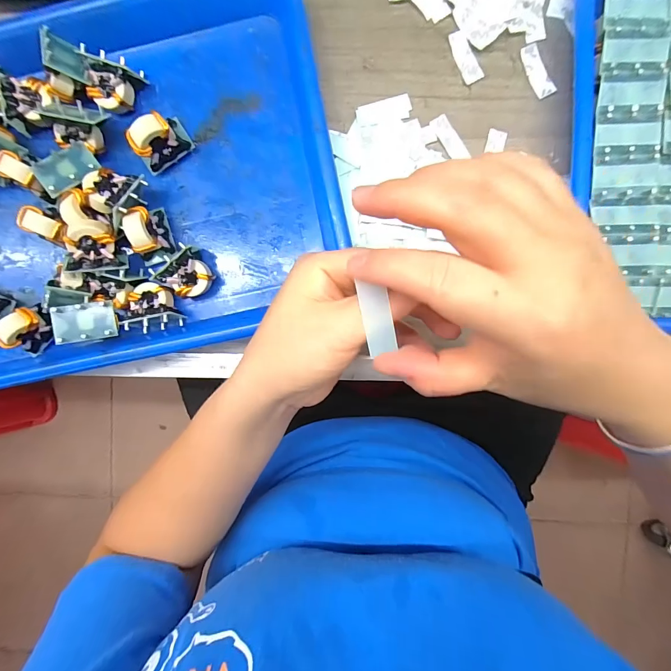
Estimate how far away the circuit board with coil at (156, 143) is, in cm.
25.0
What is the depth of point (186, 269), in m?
0.246
